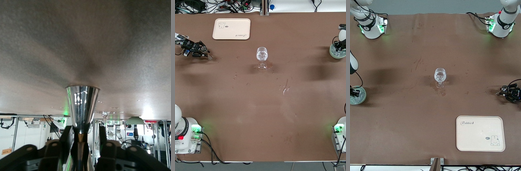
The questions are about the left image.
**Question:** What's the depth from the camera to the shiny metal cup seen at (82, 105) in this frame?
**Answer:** The distance between the lens and the shiny metal cup seen at (82, 105) is 14.2 centimetres.

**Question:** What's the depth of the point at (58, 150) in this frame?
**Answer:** The distance between the lens and the point at (58, 150) is 11.1 centimetres.

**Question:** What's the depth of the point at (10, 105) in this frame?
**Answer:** The distance between the lens and the point at (10, 105) is 38.5 centimetres.

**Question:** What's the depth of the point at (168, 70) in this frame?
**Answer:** The distance between the lens and the point at (168, 70) is 8.8 centimetres.

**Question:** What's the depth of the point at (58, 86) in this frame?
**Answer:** The distance between the lens and the point at (58, 86) is 14.6 centimetres.

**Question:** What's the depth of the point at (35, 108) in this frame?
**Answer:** The distance between the lens and the point at (35, 108) is 47.9 centimetres.

